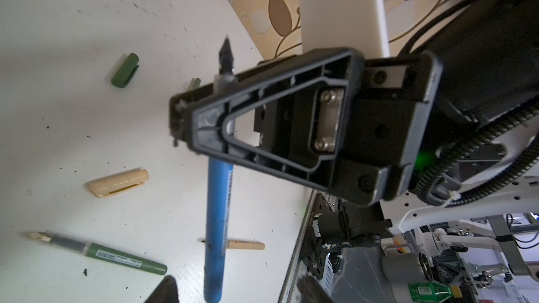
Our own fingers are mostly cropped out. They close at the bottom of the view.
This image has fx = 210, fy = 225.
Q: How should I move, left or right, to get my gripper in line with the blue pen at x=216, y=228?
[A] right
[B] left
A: [B] left
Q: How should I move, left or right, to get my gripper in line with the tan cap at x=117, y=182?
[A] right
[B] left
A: [B] left
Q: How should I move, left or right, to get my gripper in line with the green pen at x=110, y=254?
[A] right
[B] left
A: [B] left
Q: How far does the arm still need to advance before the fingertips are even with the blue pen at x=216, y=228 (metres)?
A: 0.018 metres
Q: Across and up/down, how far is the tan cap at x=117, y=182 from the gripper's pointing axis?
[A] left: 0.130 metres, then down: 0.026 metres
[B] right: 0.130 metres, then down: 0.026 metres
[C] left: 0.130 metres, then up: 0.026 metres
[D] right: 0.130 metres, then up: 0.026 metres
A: [A] left: 0.130 metres, then down: 0.026 metres
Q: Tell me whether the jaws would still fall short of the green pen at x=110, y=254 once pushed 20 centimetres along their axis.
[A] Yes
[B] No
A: [B] No
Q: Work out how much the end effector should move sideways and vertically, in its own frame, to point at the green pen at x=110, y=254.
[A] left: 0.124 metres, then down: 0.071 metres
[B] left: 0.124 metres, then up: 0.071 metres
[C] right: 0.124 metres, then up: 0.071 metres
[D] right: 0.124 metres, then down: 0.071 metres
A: [A] left: 0.124 metres, then down: 0.071 metres
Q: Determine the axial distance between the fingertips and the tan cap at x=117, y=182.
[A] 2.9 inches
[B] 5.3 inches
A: [B] 5.3 inches
